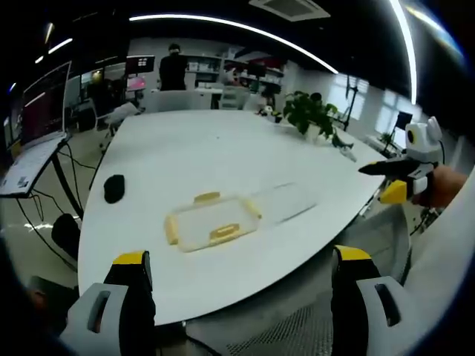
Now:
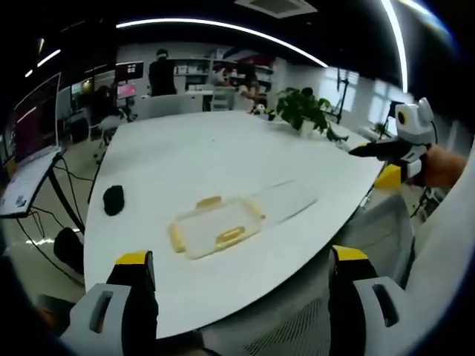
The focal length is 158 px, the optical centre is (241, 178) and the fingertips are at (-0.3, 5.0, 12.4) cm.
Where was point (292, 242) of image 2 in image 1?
[288, 243]
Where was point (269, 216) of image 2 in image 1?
[265, 216]
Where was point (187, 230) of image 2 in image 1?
[182, 222]
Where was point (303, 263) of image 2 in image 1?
[298, 265]
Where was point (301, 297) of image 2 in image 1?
[294, 297]
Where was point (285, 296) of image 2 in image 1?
[277, 295]
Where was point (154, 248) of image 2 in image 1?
[149, 241]
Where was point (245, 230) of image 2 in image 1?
[239, 227]
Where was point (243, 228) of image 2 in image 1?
[237, 226]
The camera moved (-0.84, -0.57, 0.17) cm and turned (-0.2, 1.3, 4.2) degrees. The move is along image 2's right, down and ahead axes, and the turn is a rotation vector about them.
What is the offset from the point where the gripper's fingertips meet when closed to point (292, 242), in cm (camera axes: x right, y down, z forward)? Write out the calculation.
Same point in image 1: (288, 243)
Lens distortion: small
Without the rotation = (288, 243) rotated by (0.2, -1.3, -4.2) degrees = (289, 238)
Parallax in y = 238 − 242 = -4 px, too small to triangulate
Depth ≈ 30.2 cm
Right of the camera ≈ 10.8 cm
Down from the camera ≈ 13.4 cm
Offset = (right, down, depth) − fingertips = (10.8, 13.4, 30.2) − (-0.3, 5.0, 12.4) = (11.1, 8.4, 17.8) cm
Is that point where the fingertips would close? no
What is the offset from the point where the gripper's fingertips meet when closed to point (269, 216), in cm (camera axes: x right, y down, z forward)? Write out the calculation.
Same point in image 1: (265, 216)
Lens distortion: small
Without the rotation = (265, 216) rotated by (0.2, -1.3, -4.2) degrees = (264, 214)
Parallax in x = 264 − 269 = -5 px, too small to triangulate
Depth ≈ 35.9 cm
Right of the camera ≈ 6.5 cm
Down from the camera ≈ 8.8 cm
Offset = (right, down, depth) − fingertips = (6.5, 8.8, 35.9) − (-0.3, 5.0, 12.4) = (6.8, 3.8, 23.5) cm
Is that point where the fingertips would close? no
